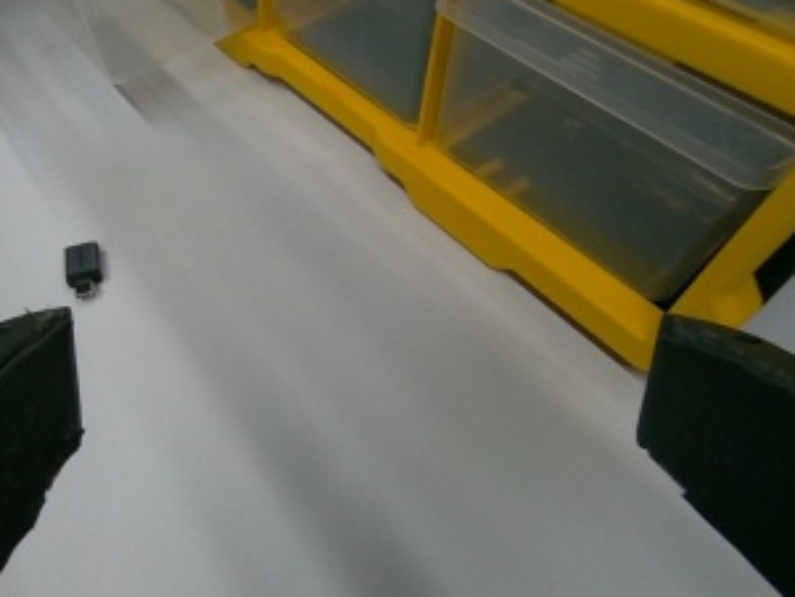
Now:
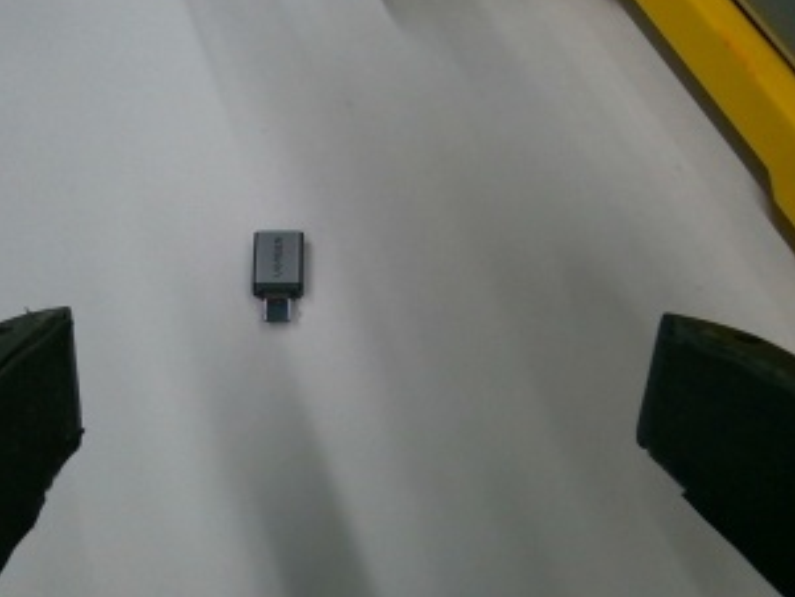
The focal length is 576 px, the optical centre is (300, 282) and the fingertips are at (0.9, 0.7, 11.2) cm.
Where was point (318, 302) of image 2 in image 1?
[114, 284]
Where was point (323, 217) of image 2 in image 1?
[112, 235]
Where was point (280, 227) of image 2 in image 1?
[81, 242]
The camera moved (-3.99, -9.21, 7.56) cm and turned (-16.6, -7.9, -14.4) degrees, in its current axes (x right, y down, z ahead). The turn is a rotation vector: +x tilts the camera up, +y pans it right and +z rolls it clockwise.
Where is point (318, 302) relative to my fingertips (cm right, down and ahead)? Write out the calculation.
Match in image 1: (114, 284)
Lens distortion: small
Corrected for the turn = (114, 284) rotated by (16.6, 7.9, 14.4) degrees = (218, 79)
Parallax in y = 79 - 302 = -223 px
Pixels from centre = 79 - 282 = -203 px
Depth = (focal length * move down - pixels from centre * move ahead) / parallax = (576 * (-9.21) - (-203) * 7.56) / (-223) = (-5304.96 - (-1534.68)) / (-223) = -3770.28 / (-223) = 16.9 cm
Right of the camera = (x - centre x) * depth / focal length = (318 - 300) * 16.9 / 576 = 0.5 cm
Down from the camera = (y - centre y) * depth / focal length = (302 - 282) * 16.9 / 576 = 0.6 cm
From the fingertips = (right, down, depth) - fingertips = (0.5, 0.6, 16.9) - (0.9, 0.7, 11.2) = (-0.4, -0.1, 5.7) cm
Would the fingertips close on that exact spot? no
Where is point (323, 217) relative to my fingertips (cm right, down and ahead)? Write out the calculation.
Match in image 1: (112, 235)
Lens distortion: small
Corrected for the turn = (112, 235) rotated by (16.6, 7.9, 14.4) degrees = (225, 25)
Parallax in y = 25 - 217 = -192 px
Pixels from centre = 25 - 282 = -257 px
Depth = (focal length * move down - pixels from centre * move ahead) / parallax = (576 * (-9.21) - (-257) * 7.56) / (-192) = (-5304.96 - (-1942.92)) / (-192) = -3362.04 / (-192) = 17.5 cm
Right of the camera = (x - centre x) * depth / focal length = (323 - 300) * 17.5 / 576 = 0.7 cm
Down from the camera = (y - centre y) * depth / focal length = (217 - 282) * 17.5 / 576 = -2.0 cm
From the fingertips = (right, down, depth) - fingertips = (0.7, -2.0, 17.5) - (0.9, 0.7, 11.2) = (-0.2, -2.7, 6.3) cm
Would the fingertips close on that exact spot? no
